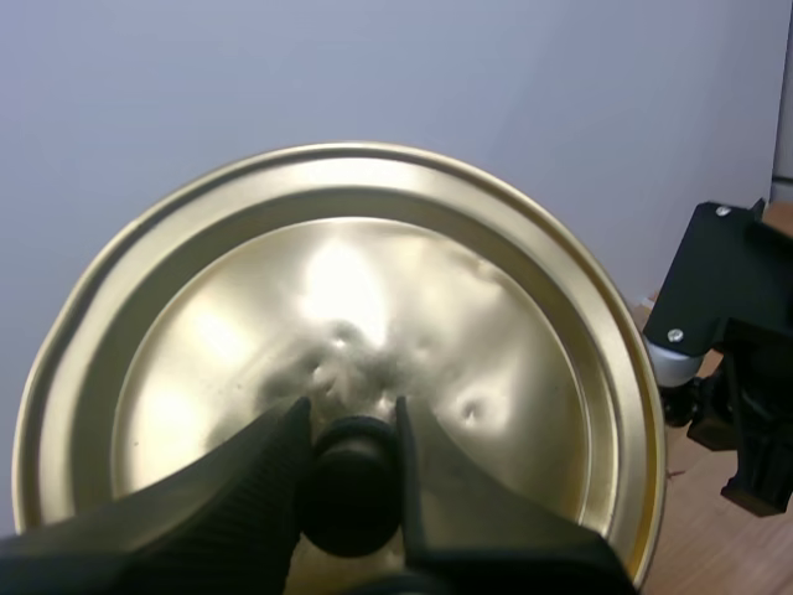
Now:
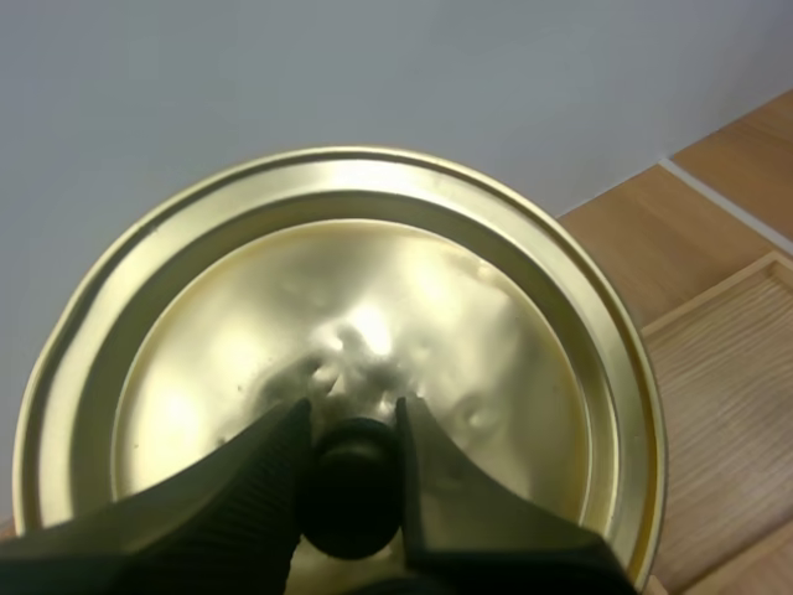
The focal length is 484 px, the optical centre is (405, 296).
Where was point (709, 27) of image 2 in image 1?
[642, 221]
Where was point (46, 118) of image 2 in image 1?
hidden
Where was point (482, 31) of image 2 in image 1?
hidden
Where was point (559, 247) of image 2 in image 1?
moved
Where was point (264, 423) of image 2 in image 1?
on the gripper
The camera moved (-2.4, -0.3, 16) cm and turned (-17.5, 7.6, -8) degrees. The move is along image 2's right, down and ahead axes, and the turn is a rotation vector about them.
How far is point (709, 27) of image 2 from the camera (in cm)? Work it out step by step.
In image 1: (642, 221)
Lens distortion: small
With the camera's turn undone = (642, 221) rotated by (17.5, -7.6, 8) degrees = (602, 99)
Parallax in x = 602 - 709 = -107 px
Pixels from centre = 602 - 405 = 197 px
Depth = (focal length × move right - pixels from centre × move ahead) / parallax = (484 × (-2.4) - 197 × 16) / (-107) = (-1161.6 - 3152) / (-107) = -4313.6 / (-107) = 40.3 cm
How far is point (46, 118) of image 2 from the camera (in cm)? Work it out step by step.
In image 1: hidden, so can't triangulate
Depth ≈ 22.3 cm
